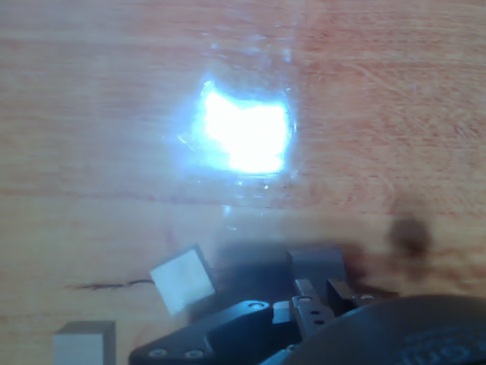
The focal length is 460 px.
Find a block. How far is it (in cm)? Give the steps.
Pixel: (85, 339)
Edge pixels: (53, 343), (114, 343)
Apparent size = 114 − 53 = 61 px
Real size ≈ 3.7 cm
Distance from the camera = focal length × real size ÷ apparent size = 460 × 3.7 ÷ 61 = 27.9 cm
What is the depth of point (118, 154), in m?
0.303
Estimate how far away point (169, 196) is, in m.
0.304
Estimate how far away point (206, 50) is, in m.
0.305
